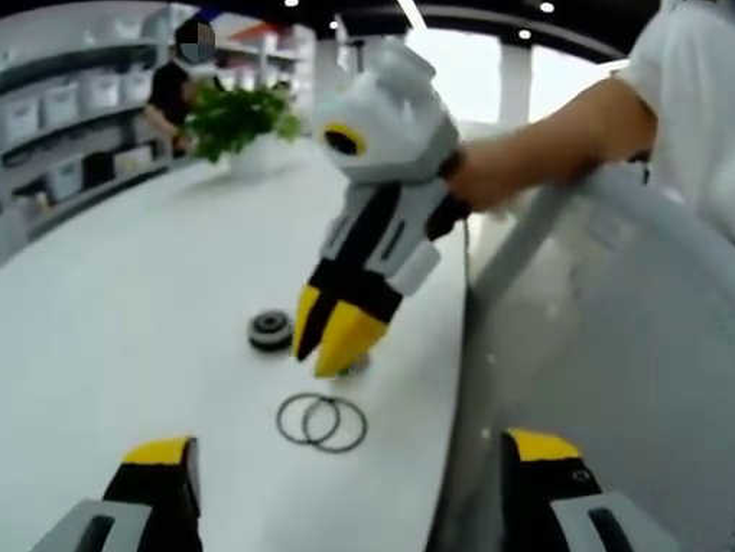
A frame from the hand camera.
Let me know the depth of pixel <588, 299>. Give it in inches. 7 inches
Estimate the real-world distance between pixel <410, 91> and pixel <103, 320>. Give it in inches. 15 inches
I want to know how far pixel <410, 91> is from the camera. Give it in inches. 6 inches
pixel <103, 320> or pixel <308, 398> nearer to camera pixel <308, 398>
camera to pixel <572, 179> distance pls
Give it in inches. 10 inches
How much more depth does pixel <243, 113> have than pixel <527, 156>, in inches? 19 inches
